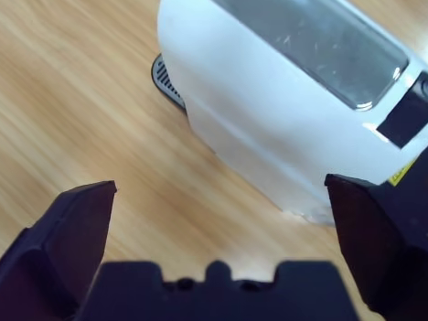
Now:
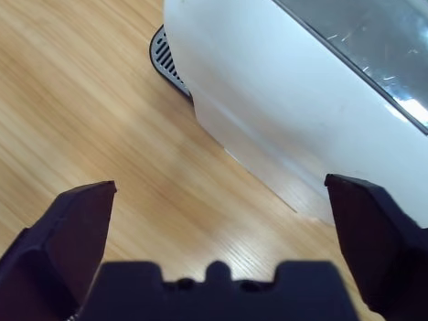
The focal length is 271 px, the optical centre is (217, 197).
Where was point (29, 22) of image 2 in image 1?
[51, 50]
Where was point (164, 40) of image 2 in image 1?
[162, 62]
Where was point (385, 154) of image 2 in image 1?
[326, 127]
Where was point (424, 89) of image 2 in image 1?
[348, 74]
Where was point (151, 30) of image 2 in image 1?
[153, 56]
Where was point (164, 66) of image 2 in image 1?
[163, 83]
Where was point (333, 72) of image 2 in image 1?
[280, 66]
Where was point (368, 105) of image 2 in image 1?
[308, 89]
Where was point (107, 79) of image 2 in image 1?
[115, 95]
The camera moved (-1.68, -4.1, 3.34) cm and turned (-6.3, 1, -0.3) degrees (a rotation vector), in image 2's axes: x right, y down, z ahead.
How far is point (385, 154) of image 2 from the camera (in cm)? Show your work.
In image 1: (326, 127)
Lens distortion: small
Without the rotation = (326, 127) rotated by (6.3, -1, 0.3) degrees = (325, 95)
Shift in x = 325 - 385 = -60 px
Pixels from centre = 325 - 217 = 108 px
Depth = (focal length * move right - pixels from centre * move ahead) / shift = (271 * (-1.68) - 108 * 3.34) / (-60) = (-455.28 - 360.72) / (-60) = -816 / (-60) = 13.6 cm
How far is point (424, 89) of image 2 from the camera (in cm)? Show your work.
In image 1: (348, 74)
Lens distortion: small
Without the rotation = (348, 74) rotated by (6.3, -1, 0.3) degrees = (350, 38)
Shift in x = 350 - 424 = -74 px
Pixels from centre = 350 - 217 = 133 px
Depth = (focal length * move right - pixels from centre * move ahead) / shift = (271 * (-1.68) - 133 * 3.34) / (-74) = (-455.28 - 444.22) / (-74) = -899.5 / (-74) = 12.2 cm
